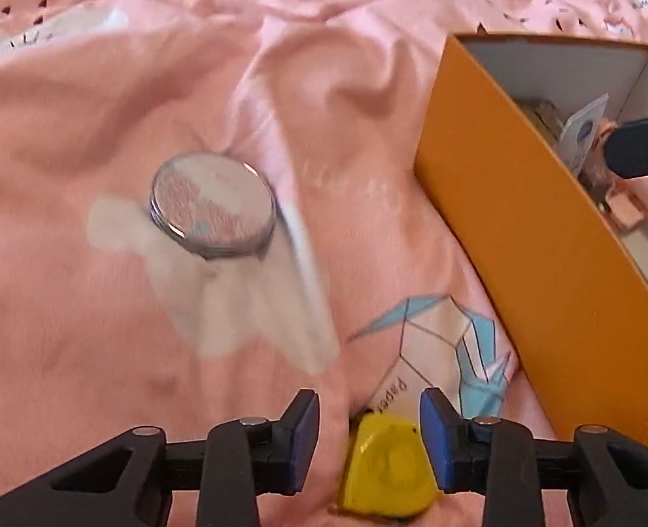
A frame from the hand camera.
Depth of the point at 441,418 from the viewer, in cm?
Roughly 11.6 cm.
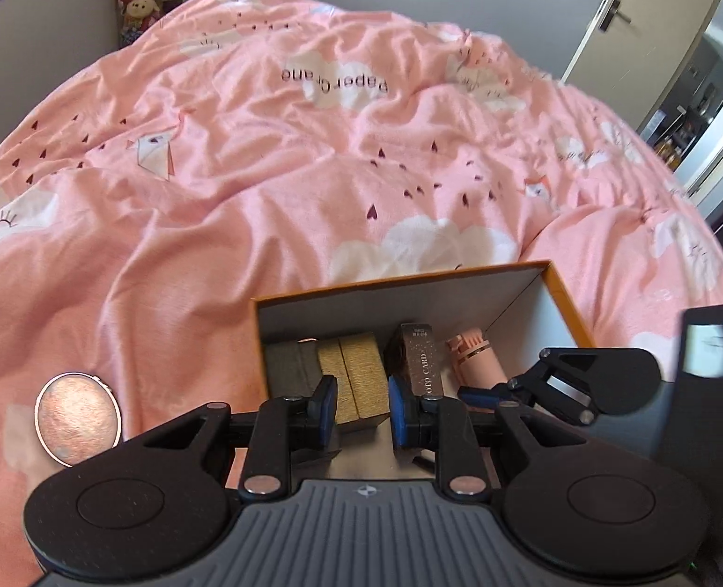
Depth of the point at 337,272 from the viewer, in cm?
Roughly 29.5 cm.
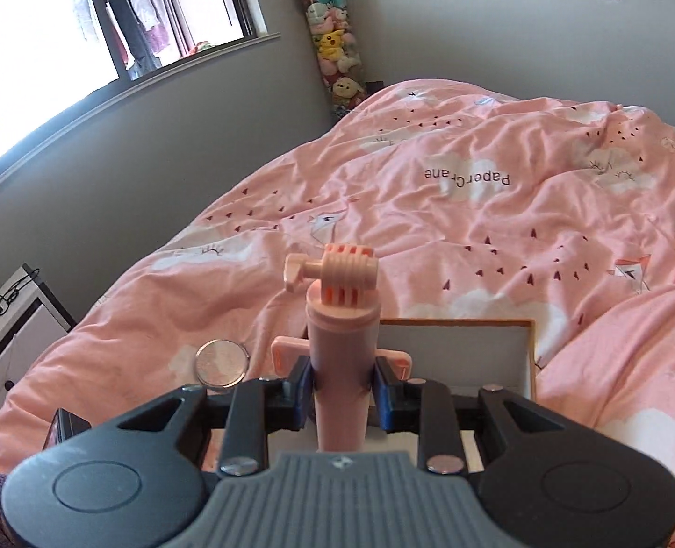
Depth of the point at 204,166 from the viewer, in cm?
Roughly 163.3 cm.
